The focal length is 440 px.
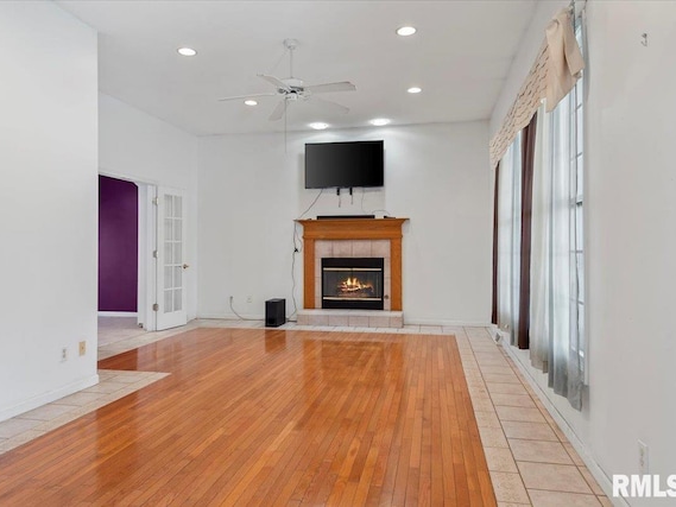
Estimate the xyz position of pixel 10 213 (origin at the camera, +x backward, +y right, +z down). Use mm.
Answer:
(-3103, -2346, -289)

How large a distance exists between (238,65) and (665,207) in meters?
4.20

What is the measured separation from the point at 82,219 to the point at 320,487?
3.01 meters

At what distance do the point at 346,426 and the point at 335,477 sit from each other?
0.67m

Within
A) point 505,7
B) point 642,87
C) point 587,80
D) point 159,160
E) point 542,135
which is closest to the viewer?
point 642,87

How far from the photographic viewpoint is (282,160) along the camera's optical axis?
7.38 metres

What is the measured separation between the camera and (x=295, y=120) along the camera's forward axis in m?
6.68

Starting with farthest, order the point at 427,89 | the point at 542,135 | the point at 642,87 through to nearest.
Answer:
1. the point at 427,89
2. the point at 542,135
3. the point at 642,87

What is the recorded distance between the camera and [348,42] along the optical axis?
4.16 m

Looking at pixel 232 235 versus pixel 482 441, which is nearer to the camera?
pixel 482 441

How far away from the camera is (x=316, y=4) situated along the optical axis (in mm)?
3519

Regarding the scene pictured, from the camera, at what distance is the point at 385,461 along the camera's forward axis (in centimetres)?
248

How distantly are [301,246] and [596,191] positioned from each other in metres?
5.42

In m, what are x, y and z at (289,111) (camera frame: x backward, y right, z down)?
(-6.19, -0.69, -2.01)

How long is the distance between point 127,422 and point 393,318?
422 cm

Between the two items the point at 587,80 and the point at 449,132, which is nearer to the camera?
the point at 587,80

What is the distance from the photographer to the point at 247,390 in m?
3.75

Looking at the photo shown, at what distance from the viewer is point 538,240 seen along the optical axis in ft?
9.94

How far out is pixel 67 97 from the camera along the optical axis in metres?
3.62

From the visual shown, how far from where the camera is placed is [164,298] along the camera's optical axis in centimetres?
664

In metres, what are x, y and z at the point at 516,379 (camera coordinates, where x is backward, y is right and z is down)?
(-4.05, 1.62, 1.15)

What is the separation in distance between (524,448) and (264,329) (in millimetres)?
4523

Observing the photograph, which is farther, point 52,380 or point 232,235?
point 232,235
